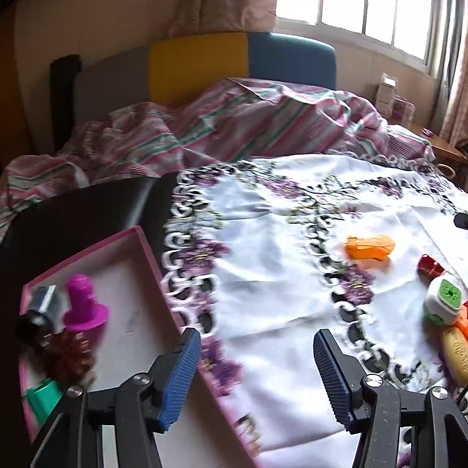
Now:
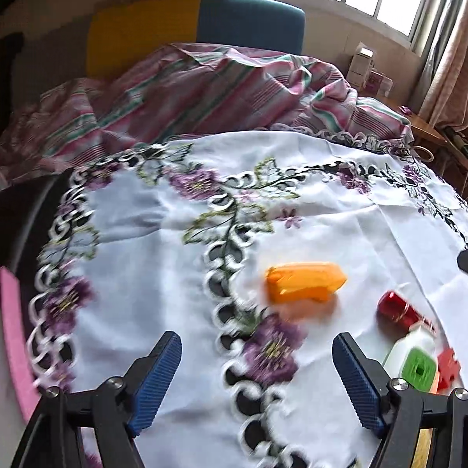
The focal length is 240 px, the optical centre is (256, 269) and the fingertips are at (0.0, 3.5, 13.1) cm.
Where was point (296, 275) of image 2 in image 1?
[365, 240]
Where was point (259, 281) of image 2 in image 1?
[341, 246]
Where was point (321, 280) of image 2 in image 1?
[381, 243]
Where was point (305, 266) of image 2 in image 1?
[370, 236]
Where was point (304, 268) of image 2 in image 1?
[369, 236]
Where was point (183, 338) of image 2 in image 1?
[300, 275]
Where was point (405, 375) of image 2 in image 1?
[441, 293]
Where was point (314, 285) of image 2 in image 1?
[377, 245]
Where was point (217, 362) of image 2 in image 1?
[323, 289]
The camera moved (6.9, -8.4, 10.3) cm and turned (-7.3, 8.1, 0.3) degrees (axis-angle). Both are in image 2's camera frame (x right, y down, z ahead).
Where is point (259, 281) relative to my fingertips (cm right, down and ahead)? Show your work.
Same point in image 1: (341, 246)
Lens distortion: small
With the camera's turn undone = (341, 246) rotated by (7.3, -8.1, -0.3) degrees = (305, 216)
Parallax in y = 216 - 281 = -65 px
Pixels from centre = 216 - 269 = -53 px
Depth = (focal length * move down - pixels from centre * move ahead) / parallax = (240 * (-8.4) - (-53) * 10.3) / (-65) = (-2016 - (-545.9)) / (-65) = -1470.1 / (-65) = 22.6 cm
Right of the camera = (x - centre x) * depth / focal length = (259 - 256) * 22.6 / 240 = 0.3 cm
Down from the camera = (y - centre y) * depth / focal length = (281 - 269) * 22.6 / 240 = 1.1 cm
From the fingertips = (right, down, depth) - fingertips = (0.3, 1.1, 22.6) - (0.0, 3.5, 13.1) = (0.3, -2.4, 9.5) cm
Between the fingers? no
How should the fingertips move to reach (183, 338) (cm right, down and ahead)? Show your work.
Same point in image 1: (300, 275)
Lens distortion: small
With the camera's turn undone = (300, 275) rotated by (7.3, -8.1, -0.3) degrees = (266, 244)
Parallax in y = 244 - 338 = -94 px
Pixels from centre = 244 - 269 = -25 px
Depth = (focal length * move down - pixels from centre * move ahead) / parallax = (240 * (-8.4) - (-25) * 10.3) / (-94) = (-2016 - (-257.5)) / (-94) = -1758.5 / (-94) = 18.7 cm
Right of the camera ≈ -6.1 cm
Down from the camera ≈ 5.7 cm
From the fingertips = (right, down, depth) - fingertips = (-6.1, 5.7, 18.7) - (0.0, 3.5, 13.1) = (-6.1, 2.2, 5.6) cm
Between the fingers? no
